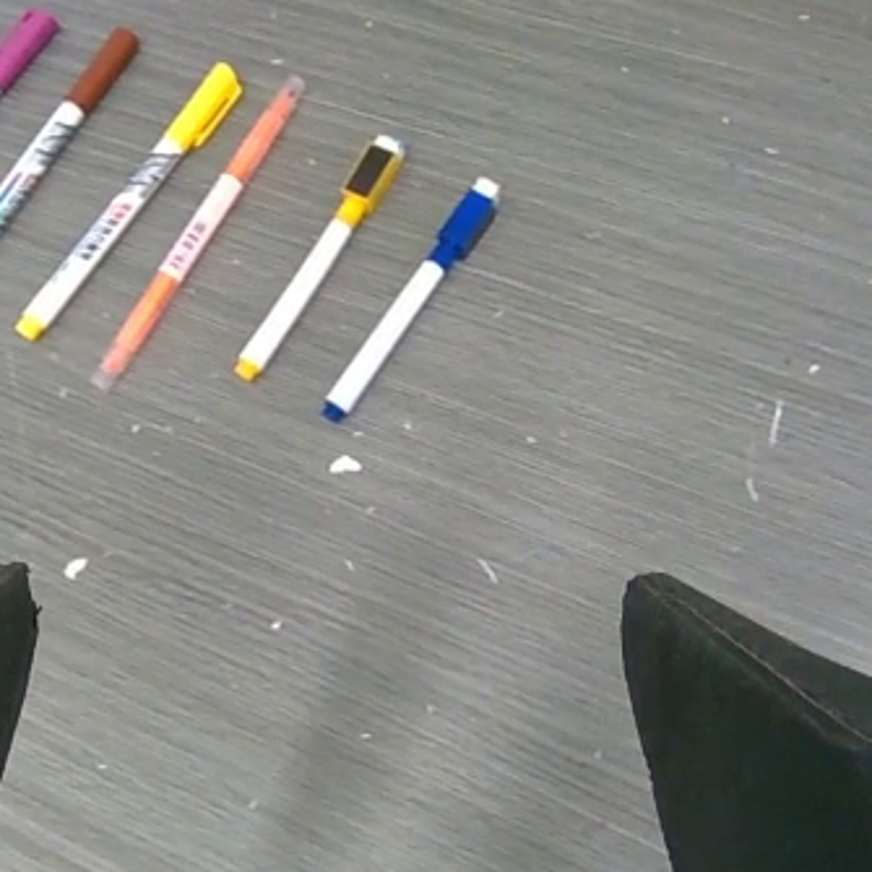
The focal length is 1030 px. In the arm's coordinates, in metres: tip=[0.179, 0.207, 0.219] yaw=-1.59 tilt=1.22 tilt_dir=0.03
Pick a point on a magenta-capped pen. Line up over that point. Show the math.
Magenta-capped pen: pixel (29, 35)
Spot straight below the gripper: (420, 729)
Error right in the picture ≈ -0.163 m
Error up in the picture ≈ 0.298 m
Picture right, in the arm's axes = (cos(yaw), sin(yaw)) = (cos(-1.59), sin(-1.59)) = (-0.019, -1.000)
Picture up, in the arm's axes = (-sin(yaw), cos(yaw)) = (1.000, -0.019)
Move = error right · picture right + error up · picture up = -0.163 · (-0.019, -1.000) + 0.298 · (1.000, -0.019) = (0.301, 0.157) m
Target = tip + move = (0.179, 0.207) + (0.301, 0.157) = (0.480, 0.364) m
Distance to move = √(0.301² + 0.157²) = 0.339 m
Lined up before moving (within 0.02 m)? 0.339 ≥ 0.02, so no
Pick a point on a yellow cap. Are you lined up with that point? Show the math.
Yellow cap: pixel (214, 100)
Spot straight below the gripper: (420, 729)
Error right in the picture ≈ -0.077 m
Error up in the picture ≈ 0.253 m
Picture right, in the arm's axes = (cos(yaw), sin(yaw)) = (cos(-1.59), sin(-1.59)) = (-0.019, -1.000)
Picture up, in the arm's axes = (-sin(yaw), cos(yaw)) = (1.000, -0.019)
Move = error right · picture right + error up · picture up = -0.077 · (-0.019, -1.000) + 0.253 · (1.000, -0.019) = (0.254, 0.072) m
Target = tip + move = (0.179, 0.207) + (0.254, 0.072) = (0.433, 0.279) m
Distance to move = √(0.254² + 0.072²) = 0.264 m
Lined up (within 0.02 m)? 0.264 ≥ 0.02, so no
